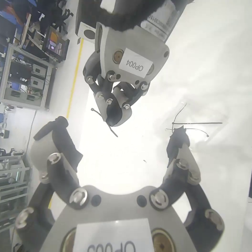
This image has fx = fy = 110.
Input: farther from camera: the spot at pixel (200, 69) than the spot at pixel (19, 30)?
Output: no
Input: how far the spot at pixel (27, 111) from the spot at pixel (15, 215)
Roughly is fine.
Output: Around 3.1 m, point to point.
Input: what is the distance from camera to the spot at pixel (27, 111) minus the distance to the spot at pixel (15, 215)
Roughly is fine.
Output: About 0.8 m further away.
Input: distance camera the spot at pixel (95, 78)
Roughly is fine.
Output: The camera is 0.1 m from the spot at pixel (95, 78).
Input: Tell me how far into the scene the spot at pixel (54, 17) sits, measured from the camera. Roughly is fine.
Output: I'd estimate 2.5 m.
